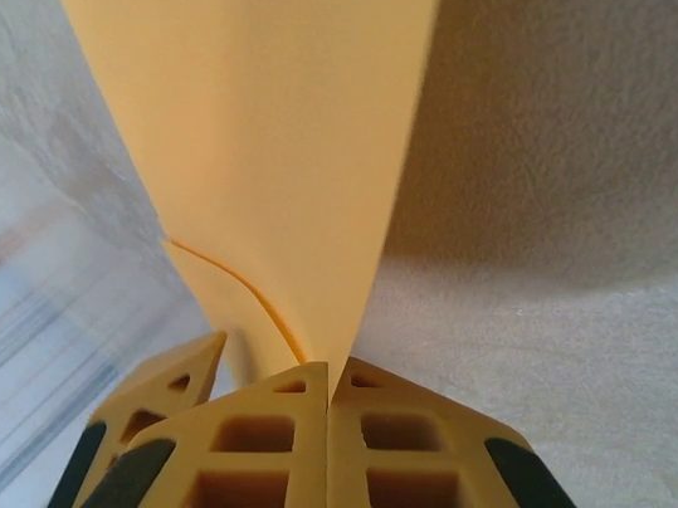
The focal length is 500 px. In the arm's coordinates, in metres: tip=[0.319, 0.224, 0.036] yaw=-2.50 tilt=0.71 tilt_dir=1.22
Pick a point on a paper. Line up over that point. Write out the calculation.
Paper: at (253, 35)
Where the gripper would land: (399, 290)
Gap right in the image ≈ -0.031 m
Gap up in the image ≈ 0.051 m
Image right, in the arm's axes = (cos(yaw), sin(yaw)) = (cos(-2.50), sin(-2.50)) = (-0.801, -0.598)
Image up, in the arm's axes = (-sin(yaw), cos(yaw)) = (0.598, -0.801)
Move = gap right · image right + gap up · image up = -0.031 · (-0.801, -0.598) + 0.051 · (0.598, -0.801) = (0.055, -0.022) m
New position = tip + move = (0.319, 0.224) + (0.055, -0.022) = (0.374, 0.202) m
Distance to move = √(0.055² + (-0.022)²) = 0.059 m
Lined up before the move (within 0.02 m)? 0.059 ≥ 0.02, so no
